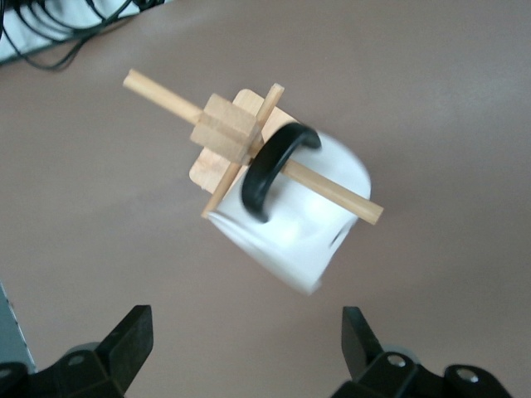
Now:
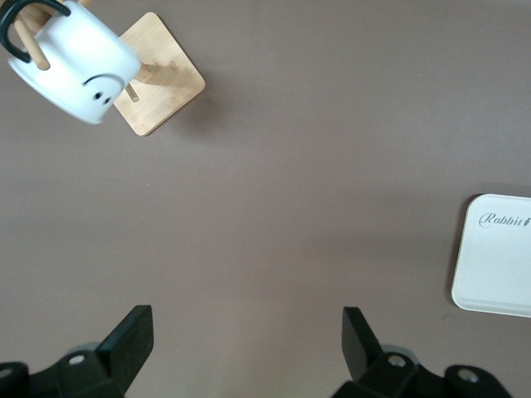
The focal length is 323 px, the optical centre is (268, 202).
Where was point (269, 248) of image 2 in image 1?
[465, 302]
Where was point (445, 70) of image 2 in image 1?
out of view
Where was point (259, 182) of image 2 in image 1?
[428, 232]
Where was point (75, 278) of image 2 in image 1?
out of view
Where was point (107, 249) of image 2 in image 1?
[273, 375]
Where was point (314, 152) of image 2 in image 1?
[478, 175]
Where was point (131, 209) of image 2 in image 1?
[288, 317]
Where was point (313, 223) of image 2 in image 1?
[506, 254]
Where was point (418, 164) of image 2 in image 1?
out of view
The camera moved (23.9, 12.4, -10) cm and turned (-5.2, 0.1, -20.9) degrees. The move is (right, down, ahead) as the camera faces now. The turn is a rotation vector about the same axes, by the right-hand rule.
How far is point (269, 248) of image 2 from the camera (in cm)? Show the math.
Same point in image 1: (465, 302)
Lens distortion: small
Without the rotation = (465, 302) rotated by (5.2, -0.1, 20.9) degrees = (416, 332)
Parallax in x = 416 - 269 = 147 px
Pixels from centre = 416 - 268 = 148 px
Depth = (focal length * move right - pixels from centre * move ahead) / parallax = (323 * 23.9 - 148 * (-10)) / 147 = (7719.7 - (-1480)) / 147 = 9199.7 / 147 = 62.6 cm
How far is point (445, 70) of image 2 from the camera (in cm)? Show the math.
Same point in image 1: out of view, so can't triangulate
Depth: about 55.2 cm
